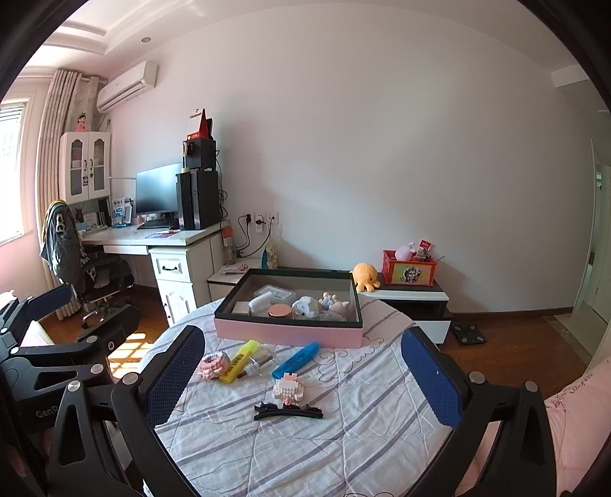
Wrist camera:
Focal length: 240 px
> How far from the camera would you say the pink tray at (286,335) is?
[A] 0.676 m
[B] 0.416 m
B
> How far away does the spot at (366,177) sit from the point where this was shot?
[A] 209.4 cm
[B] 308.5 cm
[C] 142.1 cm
C
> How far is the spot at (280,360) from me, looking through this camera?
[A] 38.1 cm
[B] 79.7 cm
A
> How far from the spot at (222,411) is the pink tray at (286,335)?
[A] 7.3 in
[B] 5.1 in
A
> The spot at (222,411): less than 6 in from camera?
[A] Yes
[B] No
B
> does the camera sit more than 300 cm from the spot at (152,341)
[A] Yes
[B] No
B
